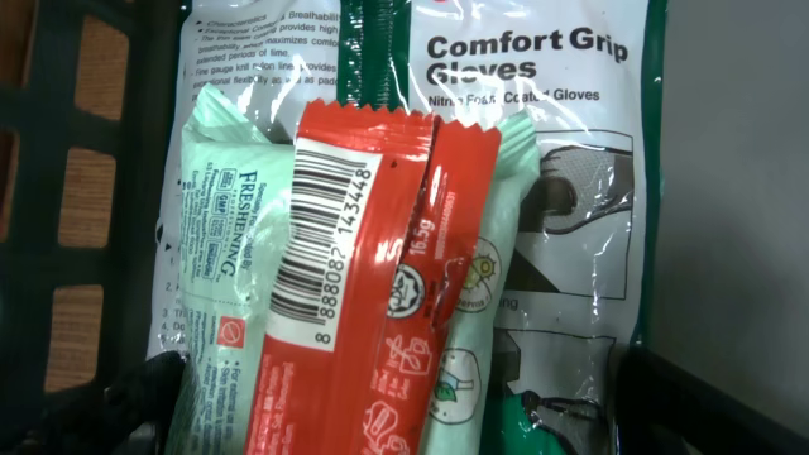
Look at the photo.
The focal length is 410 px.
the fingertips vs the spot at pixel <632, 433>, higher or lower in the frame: Higher.
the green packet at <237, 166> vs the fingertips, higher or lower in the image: Higher.
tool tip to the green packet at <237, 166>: 6 cm.
